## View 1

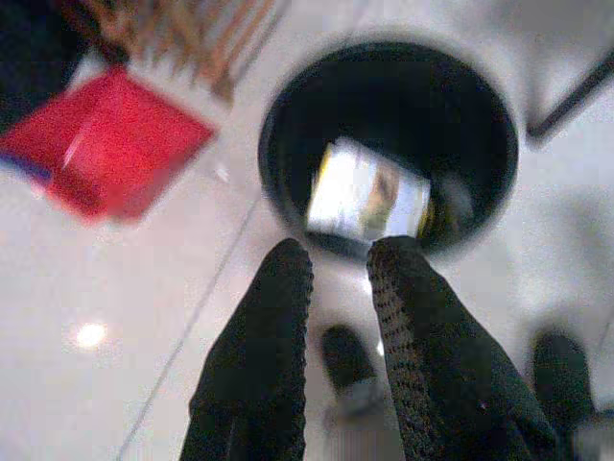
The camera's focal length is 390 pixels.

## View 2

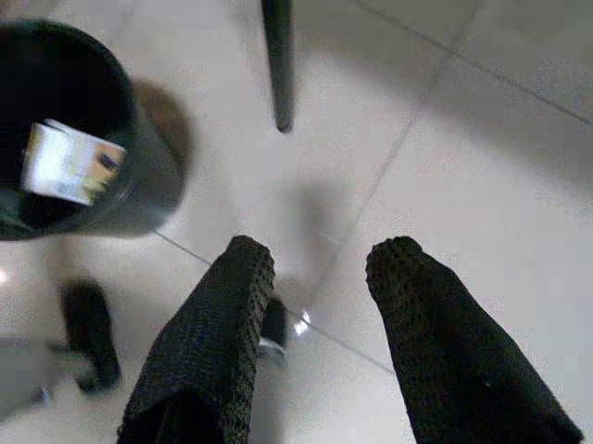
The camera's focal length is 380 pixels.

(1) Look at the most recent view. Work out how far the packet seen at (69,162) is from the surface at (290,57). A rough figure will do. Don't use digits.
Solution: thirty-six centimetres
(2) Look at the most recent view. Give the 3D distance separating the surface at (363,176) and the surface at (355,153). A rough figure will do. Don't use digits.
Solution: four centimetres
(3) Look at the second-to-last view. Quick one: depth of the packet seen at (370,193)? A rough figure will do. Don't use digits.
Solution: fifty-six centimetres
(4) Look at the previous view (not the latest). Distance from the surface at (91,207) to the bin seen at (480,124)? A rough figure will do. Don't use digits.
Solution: sixty centimetres
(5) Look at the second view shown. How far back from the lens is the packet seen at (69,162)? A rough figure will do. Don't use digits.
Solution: fifty-six centimetres
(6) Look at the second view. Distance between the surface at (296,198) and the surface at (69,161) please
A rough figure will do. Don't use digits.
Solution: thirty-five centimetres
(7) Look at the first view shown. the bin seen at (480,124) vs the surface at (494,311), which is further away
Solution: the surface at (494,311)
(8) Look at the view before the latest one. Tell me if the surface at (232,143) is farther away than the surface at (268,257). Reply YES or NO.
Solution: YES
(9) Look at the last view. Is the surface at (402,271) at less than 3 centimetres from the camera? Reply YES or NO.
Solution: NO
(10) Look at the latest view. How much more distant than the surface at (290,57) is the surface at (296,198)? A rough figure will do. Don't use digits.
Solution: fourteen centimetres
